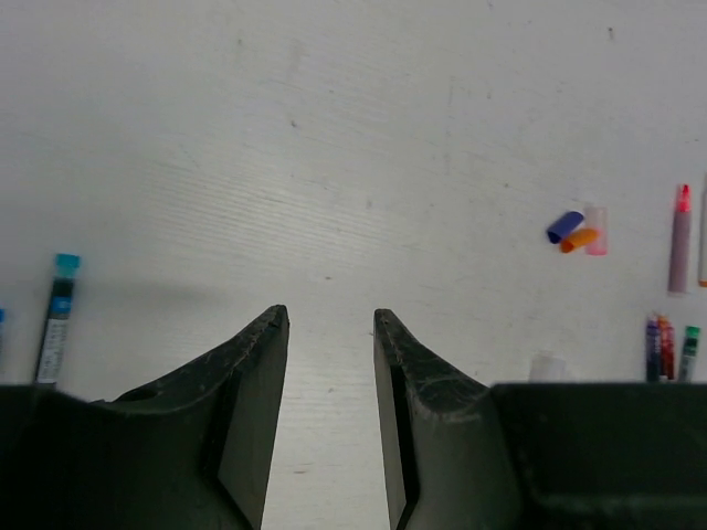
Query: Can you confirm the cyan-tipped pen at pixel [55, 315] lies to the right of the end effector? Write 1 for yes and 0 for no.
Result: 0
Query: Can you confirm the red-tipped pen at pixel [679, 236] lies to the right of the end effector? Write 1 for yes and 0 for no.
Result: 1
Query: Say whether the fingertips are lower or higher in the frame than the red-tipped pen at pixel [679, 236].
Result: The fingertips are lower in the frame.
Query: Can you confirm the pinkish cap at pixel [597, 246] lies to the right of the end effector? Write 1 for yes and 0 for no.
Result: 1
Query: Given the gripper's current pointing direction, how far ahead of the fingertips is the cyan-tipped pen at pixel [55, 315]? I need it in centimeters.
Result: I'd say 2.7 cm.
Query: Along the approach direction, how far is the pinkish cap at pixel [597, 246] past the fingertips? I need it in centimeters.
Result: 15.8 cm or so.
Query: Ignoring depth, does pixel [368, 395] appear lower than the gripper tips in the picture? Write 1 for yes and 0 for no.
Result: 1.
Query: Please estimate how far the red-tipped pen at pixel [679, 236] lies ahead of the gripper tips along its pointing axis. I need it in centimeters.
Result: 19.7 cm from the fingertips.
